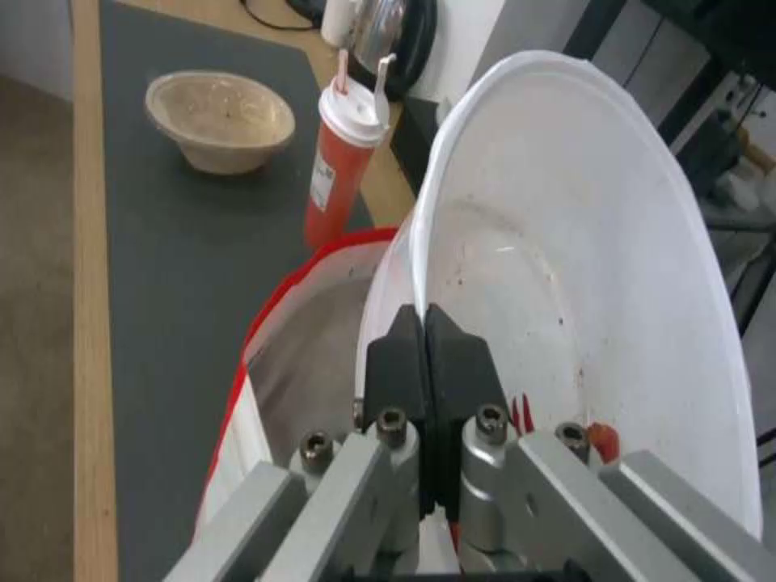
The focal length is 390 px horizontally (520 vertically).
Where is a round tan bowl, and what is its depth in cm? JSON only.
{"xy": [227, 122], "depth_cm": 64.8}
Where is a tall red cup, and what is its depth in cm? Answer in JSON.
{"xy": [352, 132], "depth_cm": 48.6}
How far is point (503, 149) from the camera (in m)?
0.21
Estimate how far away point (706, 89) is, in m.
1.00
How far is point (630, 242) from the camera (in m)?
0.24
